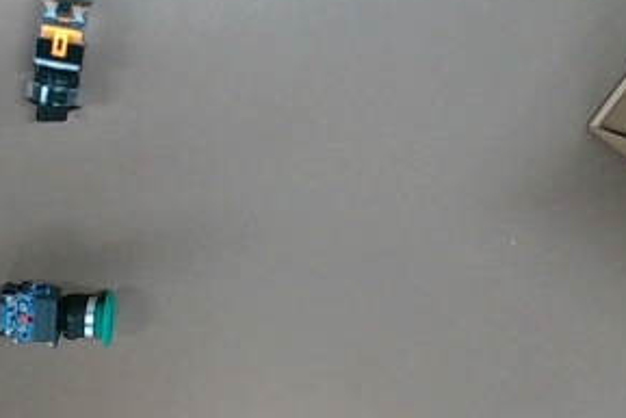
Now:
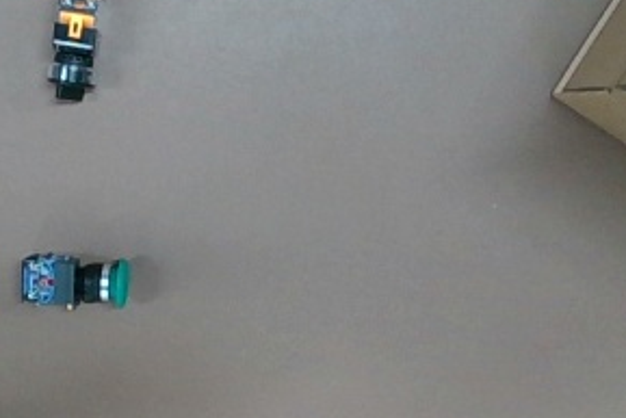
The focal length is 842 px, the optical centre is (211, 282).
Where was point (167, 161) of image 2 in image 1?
[160, 186]
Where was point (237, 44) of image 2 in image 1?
[243, 59]
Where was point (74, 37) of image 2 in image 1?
[59, 56]
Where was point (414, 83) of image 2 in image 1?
[439, 108]
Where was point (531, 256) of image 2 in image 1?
[547, 294]
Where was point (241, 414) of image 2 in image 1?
out of view
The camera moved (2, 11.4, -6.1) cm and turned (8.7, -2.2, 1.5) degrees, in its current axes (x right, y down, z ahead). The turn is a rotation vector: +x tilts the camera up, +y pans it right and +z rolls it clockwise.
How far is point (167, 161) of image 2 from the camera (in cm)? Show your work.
In image 1: (160, 186)
Lens distortion: small
Without the rotation = (160, 186) rotated by (-8.7, 2.2, -1.5) degrees = (192, 315)
Parallax in y = 315 - 161 = 154 px
Pixels from centre = 315 - 282 = 33 px
Depth = (focal length · move down - pixels from centre · move ahead) / parallax = (842 · 11.4 - 33 · (-6.1)) / 154 = (9598.8 - (-201.3)) / 154 = 9800.1 / 154 = 63.6 cm
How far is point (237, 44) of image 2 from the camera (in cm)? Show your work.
In image 1: (243, 59)
Lens distortion: small
Without the rotation = (243, 59) rotated by (-8.7, 2.2, -1.5) degrees = (270, 190)
Parallax in y = 190 - 44 = 146 px
Pixels from centre = 190 - 282 = -92 px
Depth = (focal length · move down - pixels from centre · move ahead) / parallax = (842 · 11.4 - (-92) · (-6.1)) / 146 = (9598.8 - 561.2) / 146 = 9037.6 / 146 = 61.9 cm
